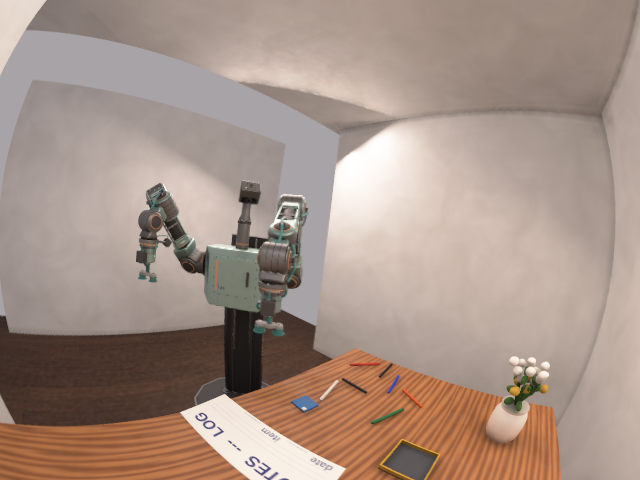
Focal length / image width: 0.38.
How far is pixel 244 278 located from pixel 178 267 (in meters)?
1.797

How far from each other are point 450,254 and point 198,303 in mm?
2662

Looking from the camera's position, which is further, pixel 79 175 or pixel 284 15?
pixel 79 175

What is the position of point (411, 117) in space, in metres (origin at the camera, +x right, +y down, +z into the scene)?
(0.841, -1.126, 1.909)

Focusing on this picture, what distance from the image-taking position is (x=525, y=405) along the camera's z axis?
0.424 m

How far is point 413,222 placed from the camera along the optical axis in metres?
1.891

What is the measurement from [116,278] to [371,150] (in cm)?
287.2

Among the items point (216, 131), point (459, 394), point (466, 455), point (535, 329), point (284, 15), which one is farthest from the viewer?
point (216, 131)

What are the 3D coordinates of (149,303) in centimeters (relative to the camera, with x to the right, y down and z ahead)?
(-183.5, 68.3, 208.0)

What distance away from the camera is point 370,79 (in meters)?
1.466

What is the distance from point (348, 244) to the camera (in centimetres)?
232.7

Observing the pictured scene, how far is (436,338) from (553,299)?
984mm

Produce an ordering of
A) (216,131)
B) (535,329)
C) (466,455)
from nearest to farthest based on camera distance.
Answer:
(466,455)
(535,329)
(216,131)

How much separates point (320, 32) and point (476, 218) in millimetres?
1643

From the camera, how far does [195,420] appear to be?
1.607 ft

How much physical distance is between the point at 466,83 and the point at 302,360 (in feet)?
9.229

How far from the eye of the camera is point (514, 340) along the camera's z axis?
4.070 ft

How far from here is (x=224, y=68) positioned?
1411mm

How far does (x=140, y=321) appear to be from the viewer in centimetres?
199.7

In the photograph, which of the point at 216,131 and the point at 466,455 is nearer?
the point at 466,455

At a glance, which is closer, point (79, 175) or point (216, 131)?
point (79, 175)

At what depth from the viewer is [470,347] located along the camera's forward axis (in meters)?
1.469

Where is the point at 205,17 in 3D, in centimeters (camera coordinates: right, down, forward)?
(-65.9, -128.1, 84.9)
